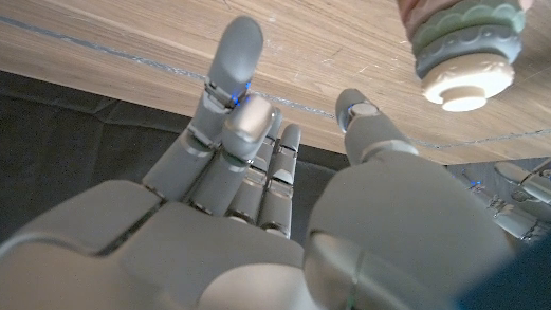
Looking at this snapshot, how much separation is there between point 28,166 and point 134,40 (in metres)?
0.43

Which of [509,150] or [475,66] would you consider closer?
[475,66]

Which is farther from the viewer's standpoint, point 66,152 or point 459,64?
point 66,152

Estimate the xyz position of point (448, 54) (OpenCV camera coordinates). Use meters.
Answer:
(0.123, -0.066, 0.180)

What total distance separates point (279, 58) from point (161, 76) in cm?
24.3

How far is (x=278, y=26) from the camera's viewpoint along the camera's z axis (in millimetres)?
295

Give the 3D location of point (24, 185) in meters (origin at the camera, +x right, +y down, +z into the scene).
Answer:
(-0.573, 0.065, 0.497)

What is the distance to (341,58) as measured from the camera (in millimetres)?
346

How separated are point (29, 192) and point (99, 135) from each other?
0.18 m

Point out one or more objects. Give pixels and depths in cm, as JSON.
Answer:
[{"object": "brown wooden table", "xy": [128, 16], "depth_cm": 30.0}, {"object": "pale peg", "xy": [466, 36], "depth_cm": 17.2}, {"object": "black curtain", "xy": [12, 142], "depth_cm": 49.9}]

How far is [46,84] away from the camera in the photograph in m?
0.53

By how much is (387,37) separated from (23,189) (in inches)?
29.95

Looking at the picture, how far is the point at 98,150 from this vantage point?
55.8cm

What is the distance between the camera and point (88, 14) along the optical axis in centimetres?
30.2

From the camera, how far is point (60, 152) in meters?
0.53

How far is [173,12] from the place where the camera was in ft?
0.94

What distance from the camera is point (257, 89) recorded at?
1.512 feet
